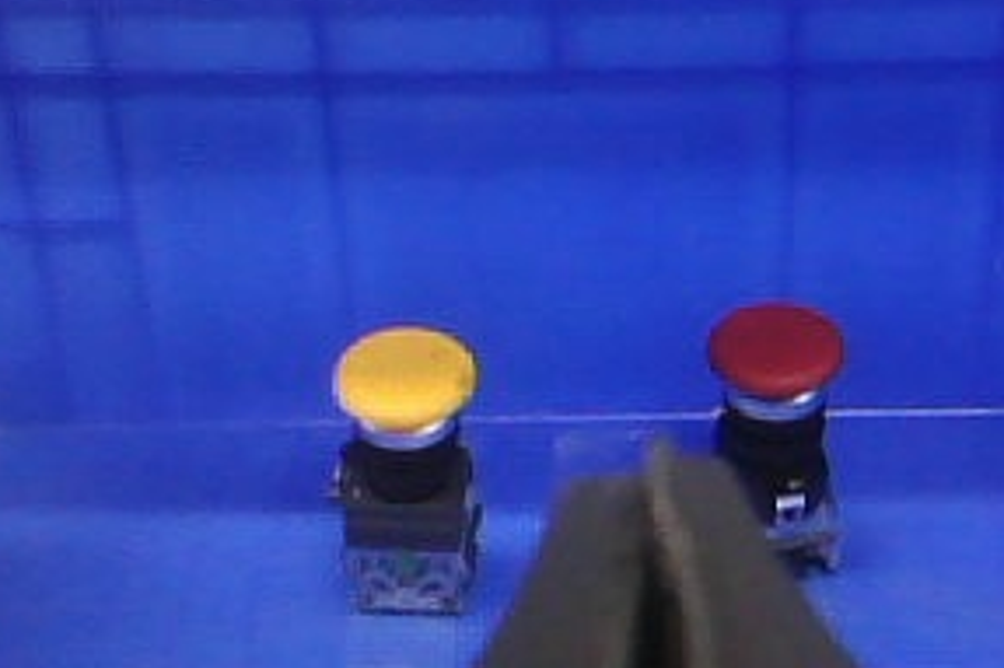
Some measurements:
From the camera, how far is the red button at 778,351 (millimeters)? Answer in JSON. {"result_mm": 474}
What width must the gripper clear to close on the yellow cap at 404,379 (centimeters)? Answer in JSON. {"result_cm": 3.7}
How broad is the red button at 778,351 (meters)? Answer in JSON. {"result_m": 0.037}
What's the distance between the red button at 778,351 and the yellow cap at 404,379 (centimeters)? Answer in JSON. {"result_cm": 10.3}
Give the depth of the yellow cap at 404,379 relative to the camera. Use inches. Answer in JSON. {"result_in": 18.3}
